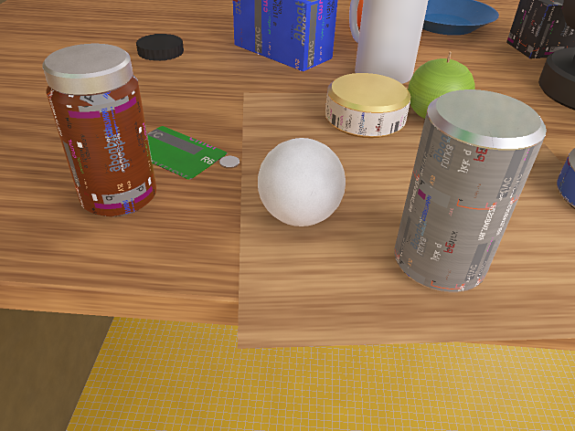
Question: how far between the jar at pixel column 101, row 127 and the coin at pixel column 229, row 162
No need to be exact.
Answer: 0.14 m

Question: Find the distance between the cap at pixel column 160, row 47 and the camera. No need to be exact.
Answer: 0.62 m

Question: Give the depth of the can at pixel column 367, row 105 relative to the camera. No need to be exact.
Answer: 0.47 m

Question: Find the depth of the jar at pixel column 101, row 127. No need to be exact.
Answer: 0.33 m

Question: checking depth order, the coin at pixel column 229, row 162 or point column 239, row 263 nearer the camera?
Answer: point column 239, row 263

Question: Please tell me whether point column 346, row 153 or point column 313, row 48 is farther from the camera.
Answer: point column 313, row 48

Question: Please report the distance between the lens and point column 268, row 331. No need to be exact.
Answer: 0.31 m

